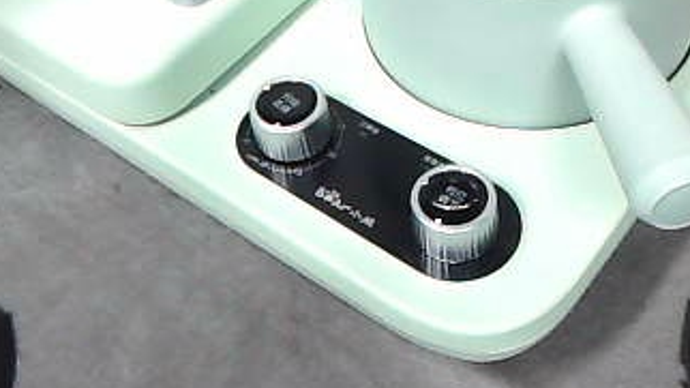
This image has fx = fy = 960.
Input: What forward advance puts the fingertips level with the handle at (650, 127) (centimetres)? Tell me briefly.
Output: Roughly 18.8 cm ahead of the tips.
Input: which way to nudge the arm for the handle at (650, 127), left or right
Tell me briefly.
Output: Right, no doubt.
